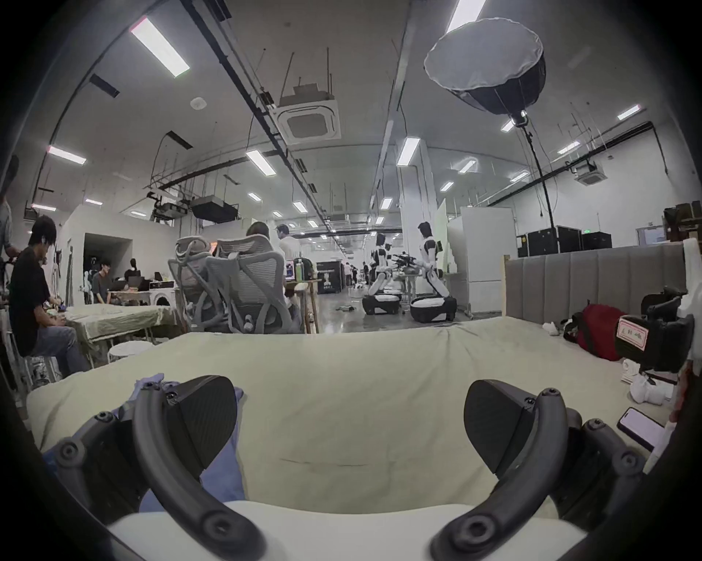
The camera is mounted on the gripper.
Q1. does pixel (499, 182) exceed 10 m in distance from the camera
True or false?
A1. false

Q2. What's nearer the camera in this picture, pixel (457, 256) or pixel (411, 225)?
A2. pixel (457, 256)

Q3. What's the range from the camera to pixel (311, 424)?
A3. around 0.35 m

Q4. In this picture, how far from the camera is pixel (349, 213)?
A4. around 8.40 m

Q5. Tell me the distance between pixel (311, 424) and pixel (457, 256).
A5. around 3.63 m

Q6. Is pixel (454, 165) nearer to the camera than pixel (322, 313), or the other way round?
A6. pixel (322, 313)

